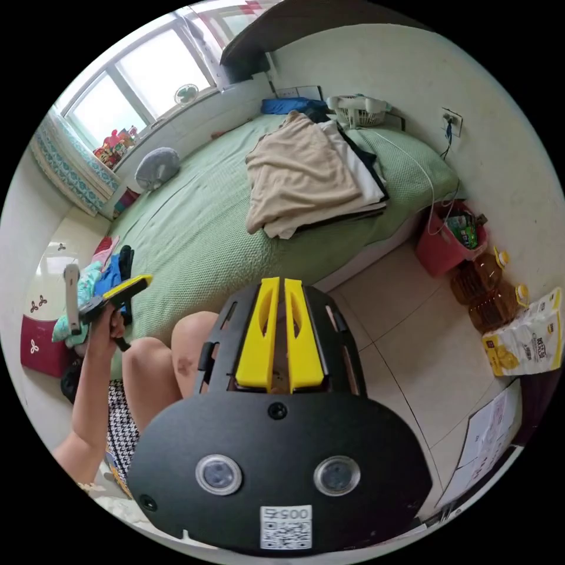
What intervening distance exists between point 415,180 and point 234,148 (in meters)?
0.829

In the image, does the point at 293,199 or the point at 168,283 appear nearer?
the point at 293,199

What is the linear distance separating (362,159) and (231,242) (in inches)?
13.51

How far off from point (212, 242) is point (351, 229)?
32.4 cm

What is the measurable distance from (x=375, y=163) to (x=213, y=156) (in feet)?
2.893

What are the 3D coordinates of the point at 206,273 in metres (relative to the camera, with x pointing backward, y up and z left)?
(-0.347, 0.024, 0.172)

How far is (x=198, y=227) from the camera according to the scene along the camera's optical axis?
1.408 ft

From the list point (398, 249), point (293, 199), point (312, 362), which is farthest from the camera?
point (398, 249)

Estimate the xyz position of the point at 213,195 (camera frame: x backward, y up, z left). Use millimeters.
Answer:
(-475, 300, 231)

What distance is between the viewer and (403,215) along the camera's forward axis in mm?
317

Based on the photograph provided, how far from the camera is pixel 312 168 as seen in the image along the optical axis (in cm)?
27.5

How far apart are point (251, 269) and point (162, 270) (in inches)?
12.72

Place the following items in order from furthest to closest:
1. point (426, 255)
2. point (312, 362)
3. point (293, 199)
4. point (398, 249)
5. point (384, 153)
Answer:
point (398, 249)
point (426, 255)
point (384, 153)
point (293, 199)
point (312, 362)

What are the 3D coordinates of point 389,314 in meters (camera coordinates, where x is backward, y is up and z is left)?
(-0.600, -0.126, -0.452)

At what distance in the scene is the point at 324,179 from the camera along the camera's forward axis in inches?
10.48

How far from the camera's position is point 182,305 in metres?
0.348

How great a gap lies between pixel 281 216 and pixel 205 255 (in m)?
0.209

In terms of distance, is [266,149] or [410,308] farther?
[410,308]

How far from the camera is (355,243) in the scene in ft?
1.082

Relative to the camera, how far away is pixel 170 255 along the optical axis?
1.442 feet

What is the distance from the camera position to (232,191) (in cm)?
44.0

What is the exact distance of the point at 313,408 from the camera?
4.5 centimetres
